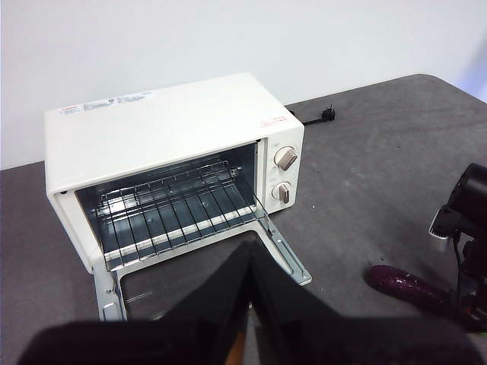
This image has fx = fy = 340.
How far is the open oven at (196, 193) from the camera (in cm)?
50.3
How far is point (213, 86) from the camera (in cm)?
61.4
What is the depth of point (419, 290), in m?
0.511
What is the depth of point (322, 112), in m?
0.929
